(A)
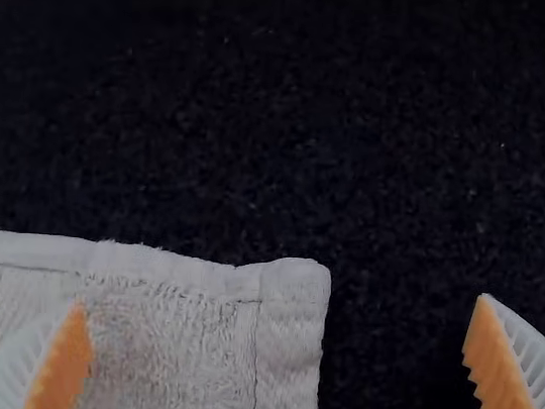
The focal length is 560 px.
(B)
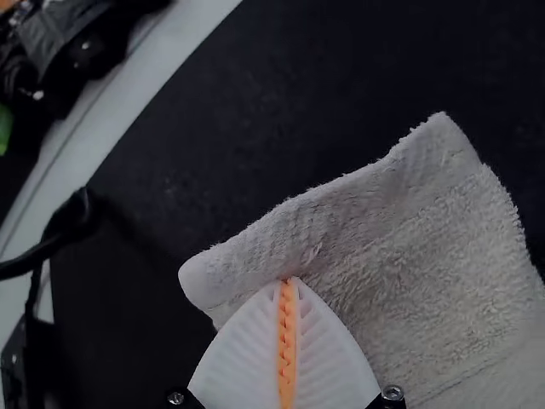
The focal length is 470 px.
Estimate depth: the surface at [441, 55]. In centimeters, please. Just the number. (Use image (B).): 22.3
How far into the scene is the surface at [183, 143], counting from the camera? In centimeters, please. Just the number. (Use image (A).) 14.0
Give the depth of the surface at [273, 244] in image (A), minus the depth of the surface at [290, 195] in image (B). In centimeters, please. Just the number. -13.2
